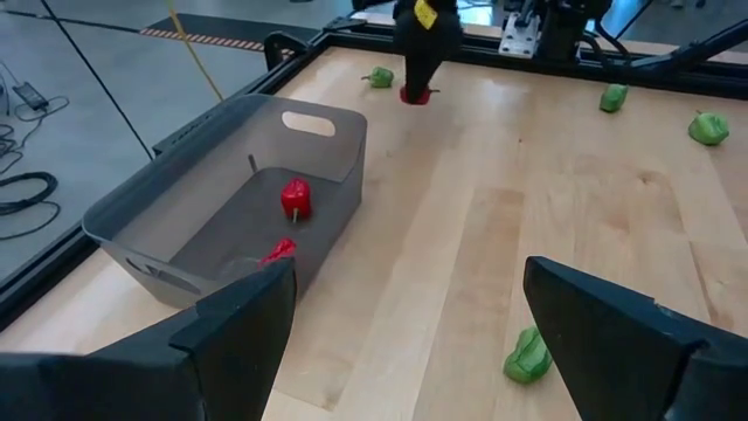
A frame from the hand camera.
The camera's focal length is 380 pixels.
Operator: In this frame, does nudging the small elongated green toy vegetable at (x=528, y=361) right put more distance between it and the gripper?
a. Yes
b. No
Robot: a
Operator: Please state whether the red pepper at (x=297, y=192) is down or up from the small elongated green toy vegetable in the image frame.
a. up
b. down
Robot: a
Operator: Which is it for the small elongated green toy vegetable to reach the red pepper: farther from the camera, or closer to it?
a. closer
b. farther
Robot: b
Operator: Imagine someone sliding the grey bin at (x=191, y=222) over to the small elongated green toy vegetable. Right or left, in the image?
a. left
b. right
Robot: b
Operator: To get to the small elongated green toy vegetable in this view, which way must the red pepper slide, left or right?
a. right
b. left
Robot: a
